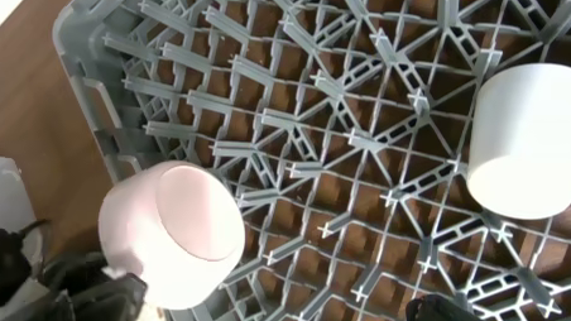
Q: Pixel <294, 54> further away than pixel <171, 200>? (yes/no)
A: Yes
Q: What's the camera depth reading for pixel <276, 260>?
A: 41.5 cm
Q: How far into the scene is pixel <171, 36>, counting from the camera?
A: 46.7 cm
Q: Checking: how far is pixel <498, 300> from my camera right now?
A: 35.8 cm
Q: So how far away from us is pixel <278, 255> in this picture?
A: 41.3 cm
